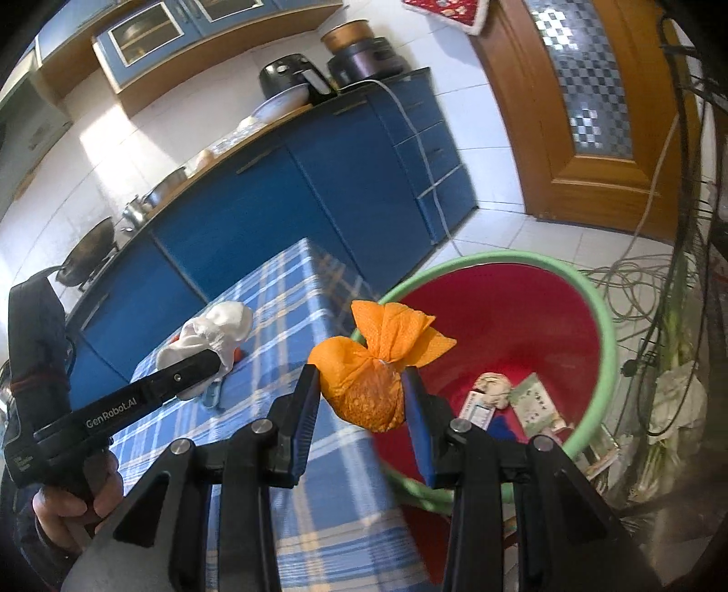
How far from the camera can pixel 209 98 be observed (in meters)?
0.879

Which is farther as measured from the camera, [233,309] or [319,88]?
[319,88]

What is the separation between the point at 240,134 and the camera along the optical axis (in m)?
0.722

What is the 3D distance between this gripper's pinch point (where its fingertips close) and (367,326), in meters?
0.026

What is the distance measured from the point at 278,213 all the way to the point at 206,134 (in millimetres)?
675

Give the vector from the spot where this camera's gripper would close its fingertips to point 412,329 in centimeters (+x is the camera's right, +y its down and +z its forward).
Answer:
(2.4, -2.3, 0.3)

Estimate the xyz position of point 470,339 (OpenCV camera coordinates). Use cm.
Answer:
(14.7, 5.1, 35.2)

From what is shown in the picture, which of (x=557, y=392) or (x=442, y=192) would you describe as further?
(x=442, y=192)

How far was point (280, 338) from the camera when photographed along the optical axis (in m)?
0.306

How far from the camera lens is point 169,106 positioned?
78.8 cm

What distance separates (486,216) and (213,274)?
1229mm

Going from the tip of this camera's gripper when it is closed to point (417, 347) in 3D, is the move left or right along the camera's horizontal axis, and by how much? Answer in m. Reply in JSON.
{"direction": "right", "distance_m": 0.027}

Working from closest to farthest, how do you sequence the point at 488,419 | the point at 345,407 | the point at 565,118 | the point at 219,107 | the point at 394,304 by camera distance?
the point at 345,407 < the point at 394,304 < the point at 488,419 < the point at 565,118 < the point at 219,107

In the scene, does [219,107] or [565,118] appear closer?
[565,118]

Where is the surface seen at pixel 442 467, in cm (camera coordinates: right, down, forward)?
(2.1, 4.4, 6.2)

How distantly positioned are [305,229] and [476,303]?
25.96 inches

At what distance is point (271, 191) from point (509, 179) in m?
1.035

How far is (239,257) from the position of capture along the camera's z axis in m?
0.747

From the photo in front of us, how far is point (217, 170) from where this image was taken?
63.6cm

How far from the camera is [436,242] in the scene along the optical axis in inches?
47.71

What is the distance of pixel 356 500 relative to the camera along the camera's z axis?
140 mm

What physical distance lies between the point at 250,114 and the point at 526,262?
1.330 metres

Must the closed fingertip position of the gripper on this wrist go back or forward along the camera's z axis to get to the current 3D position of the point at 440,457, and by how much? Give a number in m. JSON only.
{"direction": "back", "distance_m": 0.064}

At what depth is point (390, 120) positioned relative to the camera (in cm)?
89.8

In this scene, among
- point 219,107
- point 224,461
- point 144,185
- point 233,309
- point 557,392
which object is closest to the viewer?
point 224,461

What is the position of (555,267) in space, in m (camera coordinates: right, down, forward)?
(0.176, -0.030, 0.206)

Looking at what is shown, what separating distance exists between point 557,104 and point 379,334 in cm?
108.1
